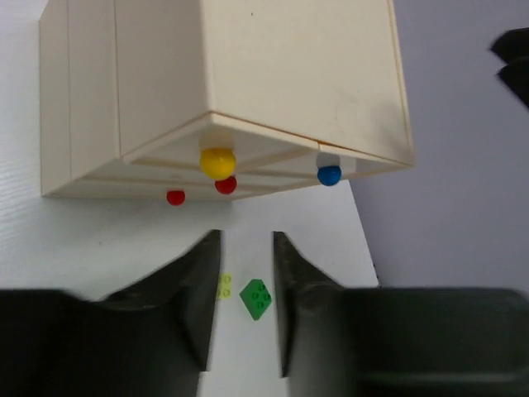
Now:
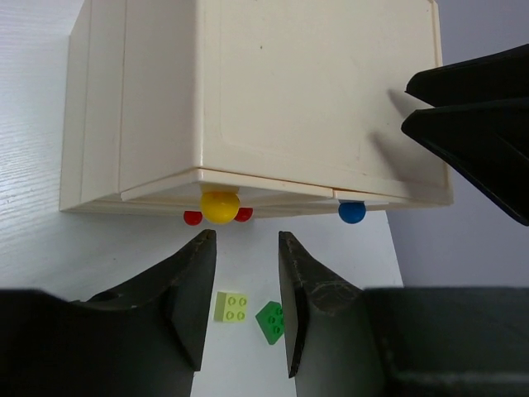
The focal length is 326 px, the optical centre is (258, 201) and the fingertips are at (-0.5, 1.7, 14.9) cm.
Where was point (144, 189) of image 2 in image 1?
[150, 147]
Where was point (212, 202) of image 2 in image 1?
[211, 158]
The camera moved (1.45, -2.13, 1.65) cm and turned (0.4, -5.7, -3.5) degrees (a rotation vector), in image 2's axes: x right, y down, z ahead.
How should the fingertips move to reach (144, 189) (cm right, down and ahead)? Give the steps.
In image 1: (150, 147)
Lens distortion: small
Without the rotation = (150, 147) rotated by (-0.4, 5.7, 3.5) degrees = (188, 145)
Shift in x = 188 - 144 = 44 px
Pixels from centre = 188 - 258 = -70 px
Depth = (focal length * move right - pixels from centre * move ahead) / shift = (326 * 1.45 - (-70) * 1.65) / 44 = (472.7 - (-115.5)) / 44 = 588.2 / 44 = 13.4 cm
Right of the camera = (x - centre x) * depth / focal length = (144 - 258) * 13.4 / 326 = -4.7 cm
Down from the camera = (y - centre y) * depth / focal length = (189 - 201) * 13.4 / 326 = -0.5 cm
Offset = (right, down, depth) - fingertips = (-4.7, -0.5, 13.4) - (-0.5, 1.7, 14.9) = (-4.2, -2.2, -1.5) cm
Would the fingertips close on that exact spot? no
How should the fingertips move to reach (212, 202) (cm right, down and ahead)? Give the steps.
In image 1: (211, 158)
Lens distortion: small
Without the rotation = (211, 158) rotated by (-0.4, 5.7, 3.5) degrees = (246, 159)
Shift in y = 159 - 202 = -43 px
Pixels from centre = 159 - 201 = -42 px
Depth = (focal length * move down - pixels from centre * move ahead) / shift = (326 * (-2.13) - (-42) * 1.65) / (-43) = (-694.38 - (-69.3)) / (-43) = -625.08 / (-43) = 14.5 cm
Right of the camera = (x - centre x) * depth / focal length = (212 - 258) * 14.5 / 326 = -2.0 cm
Down from the camera = (y - centre y) * depth / focal length = (202 - 201) * 14.5 / 326 = 0.0 cm
Offset = (right, down, depth) - fingertips = (-2.0, 0.0, 14.5) - (-0.5, 1.7, 14.9) = (-1.5, -1.7, -0.4) cm
Would the fingertips close on that exact spot? maybe
